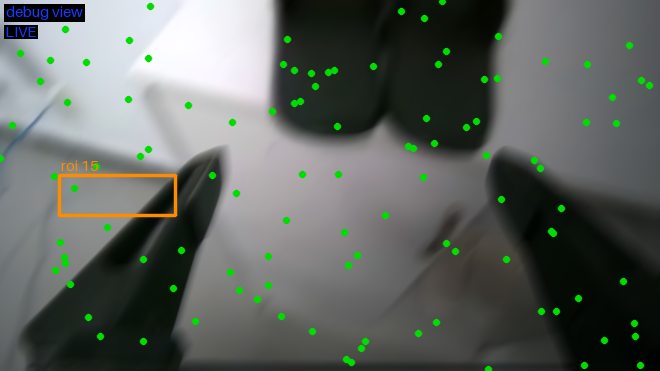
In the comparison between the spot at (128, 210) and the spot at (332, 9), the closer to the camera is the spot at (332, 9).
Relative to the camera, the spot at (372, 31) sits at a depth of 25.9 cm.
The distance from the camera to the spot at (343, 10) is 26.6 cm.
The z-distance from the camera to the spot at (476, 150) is 22.9 cm.
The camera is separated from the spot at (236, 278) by 89.5 cm.
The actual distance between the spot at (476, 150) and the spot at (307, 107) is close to 11.3 cm.
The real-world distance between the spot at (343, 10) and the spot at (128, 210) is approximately 87.3 cm.
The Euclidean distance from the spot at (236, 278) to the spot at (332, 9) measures 76.3 cm.
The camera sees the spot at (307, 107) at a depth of 23.2 cm.
